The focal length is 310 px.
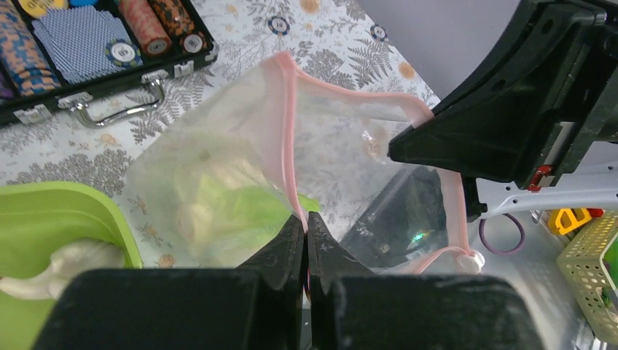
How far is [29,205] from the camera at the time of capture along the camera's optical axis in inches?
12.21

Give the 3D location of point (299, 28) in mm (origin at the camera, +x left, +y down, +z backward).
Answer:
(21, -275, -573)

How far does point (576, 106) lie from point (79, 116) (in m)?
0.490

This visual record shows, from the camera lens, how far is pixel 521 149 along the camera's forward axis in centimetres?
18.6

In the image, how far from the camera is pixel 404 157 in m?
0.217

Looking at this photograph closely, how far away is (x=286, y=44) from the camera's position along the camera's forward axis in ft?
1.810

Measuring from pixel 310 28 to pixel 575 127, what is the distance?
20.12 inches

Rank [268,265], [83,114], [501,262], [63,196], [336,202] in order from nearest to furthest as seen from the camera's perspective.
1. [268,265]
2. [63,196]
3. [83,114]
4. [336,202]
5. [501,262]

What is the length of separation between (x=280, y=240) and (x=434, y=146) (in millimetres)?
146

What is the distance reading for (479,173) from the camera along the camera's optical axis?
0.679 ft

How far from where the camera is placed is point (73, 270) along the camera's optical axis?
32.1 centimetres

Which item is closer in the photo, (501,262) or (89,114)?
(89,114)

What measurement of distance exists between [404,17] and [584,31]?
58.2 centimetres

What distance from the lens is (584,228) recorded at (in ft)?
2.366

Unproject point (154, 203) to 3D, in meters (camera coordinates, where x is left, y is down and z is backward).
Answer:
(0.198, 0.032, -0.395)

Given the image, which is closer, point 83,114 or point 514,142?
point 514,142

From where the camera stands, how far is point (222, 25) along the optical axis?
20.12 inches

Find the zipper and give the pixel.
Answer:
[288,124]
